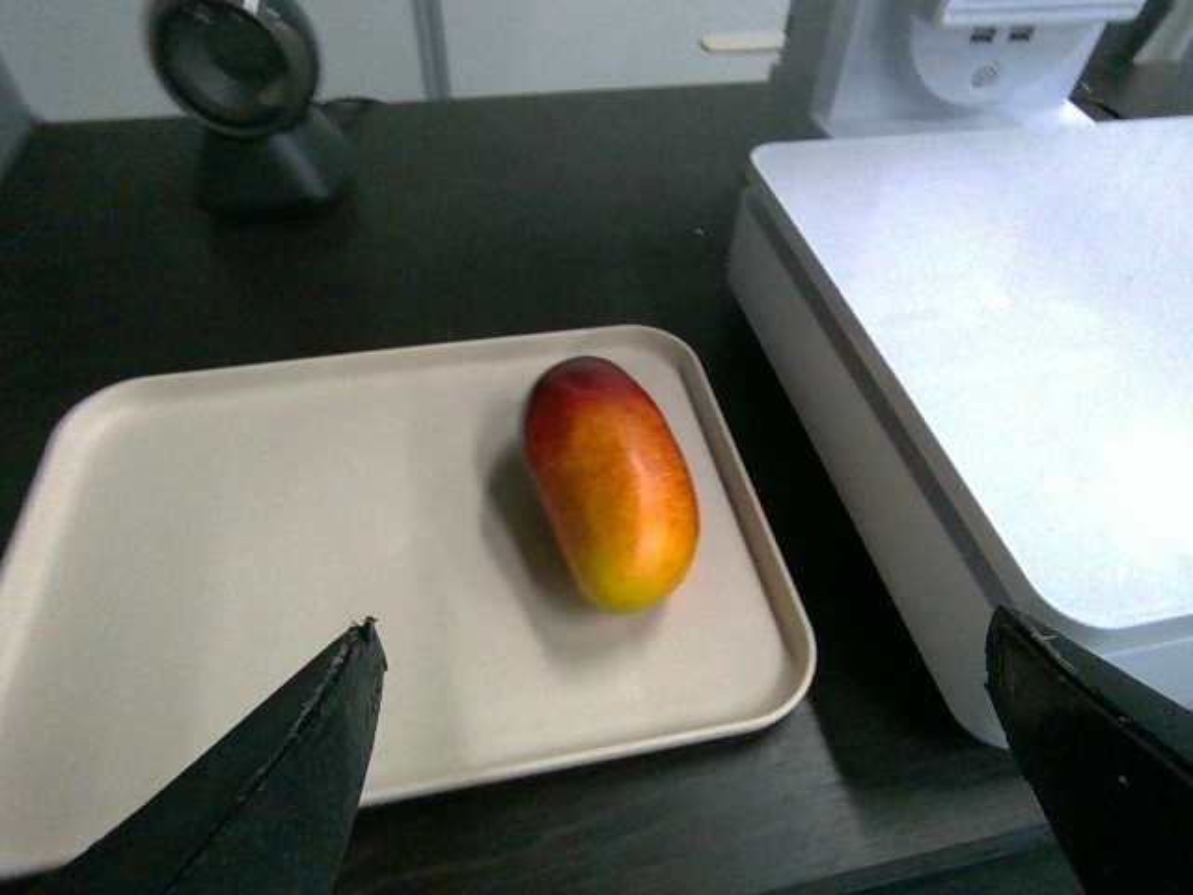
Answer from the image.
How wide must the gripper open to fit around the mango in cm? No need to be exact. It measures about 6 cm.
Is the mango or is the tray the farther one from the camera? The tray lies farther out.
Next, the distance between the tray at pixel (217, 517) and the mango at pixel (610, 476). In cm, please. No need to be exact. About 18 cm apart.
